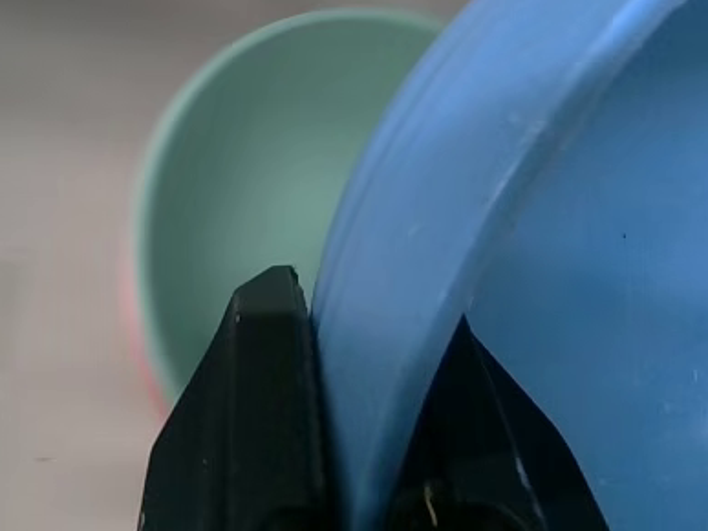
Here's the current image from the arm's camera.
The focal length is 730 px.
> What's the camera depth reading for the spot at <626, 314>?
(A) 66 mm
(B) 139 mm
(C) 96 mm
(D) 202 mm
B
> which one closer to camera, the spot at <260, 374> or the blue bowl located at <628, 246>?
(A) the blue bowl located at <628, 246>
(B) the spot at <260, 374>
B
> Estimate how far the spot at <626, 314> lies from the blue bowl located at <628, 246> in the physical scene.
12 mm.
